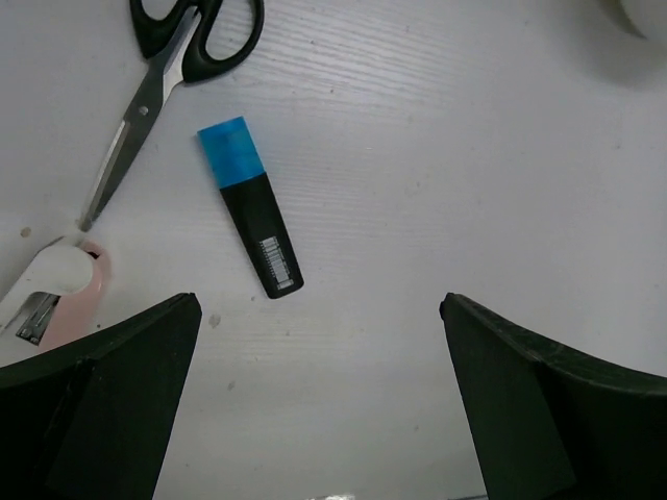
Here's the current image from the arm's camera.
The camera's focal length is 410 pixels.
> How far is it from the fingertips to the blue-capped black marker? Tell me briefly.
The Euclidean distance from the gripper fingertips to the blue-capped black marker is 9.5 cm.
